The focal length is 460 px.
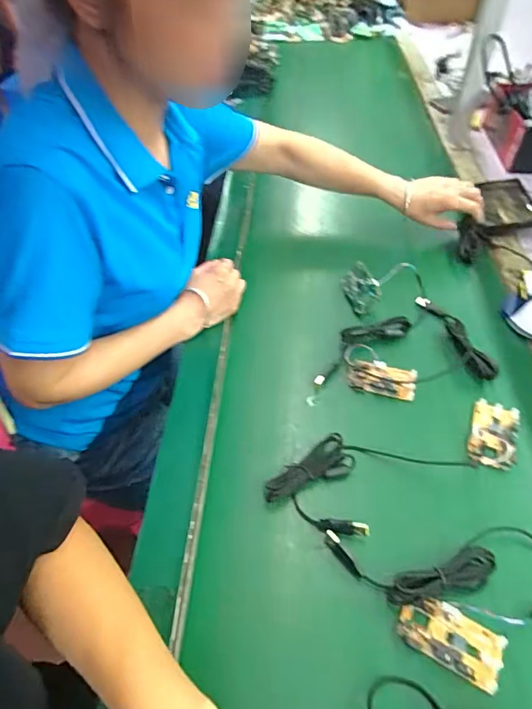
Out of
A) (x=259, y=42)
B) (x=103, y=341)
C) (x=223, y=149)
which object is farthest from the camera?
(x=259, y=42)

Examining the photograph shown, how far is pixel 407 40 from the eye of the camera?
1803 mm

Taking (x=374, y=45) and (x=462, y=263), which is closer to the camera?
(x=462, y=263)

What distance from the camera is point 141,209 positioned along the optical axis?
1.653 ft

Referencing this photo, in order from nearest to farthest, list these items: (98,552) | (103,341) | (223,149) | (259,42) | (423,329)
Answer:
(98,552)
(103,341)
(423,329)
(223,149)
(259,42)

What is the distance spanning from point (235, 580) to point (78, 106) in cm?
51.1

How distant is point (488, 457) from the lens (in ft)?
1.688

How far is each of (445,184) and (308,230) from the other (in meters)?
0.242

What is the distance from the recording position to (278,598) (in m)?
0.442

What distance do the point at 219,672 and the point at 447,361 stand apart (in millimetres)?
427

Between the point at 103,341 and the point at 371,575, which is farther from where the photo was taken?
the point at 103,341

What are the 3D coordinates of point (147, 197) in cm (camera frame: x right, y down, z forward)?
(-13.6, -17.8, 50.8)

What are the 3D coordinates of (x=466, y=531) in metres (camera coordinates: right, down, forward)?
(0.191, 0.170, 0.456)

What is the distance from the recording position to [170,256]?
591 millimetres

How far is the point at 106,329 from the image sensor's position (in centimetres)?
57.8

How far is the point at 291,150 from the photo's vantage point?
2.494 ft

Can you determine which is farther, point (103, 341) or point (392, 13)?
point (392, 13)

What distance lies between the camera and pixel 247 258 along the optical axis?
87.1cm

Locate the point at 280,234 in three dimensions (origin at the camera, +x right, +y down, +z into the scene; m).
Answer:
(0.025, -0.232, 0.873)

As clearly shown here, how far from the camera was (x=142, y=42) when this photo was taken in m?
0.426

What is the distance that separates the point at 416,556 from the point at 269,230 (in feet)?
2.056

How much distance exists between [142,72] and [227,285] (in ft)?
0.916

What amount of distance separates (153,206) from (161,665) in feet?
1.466
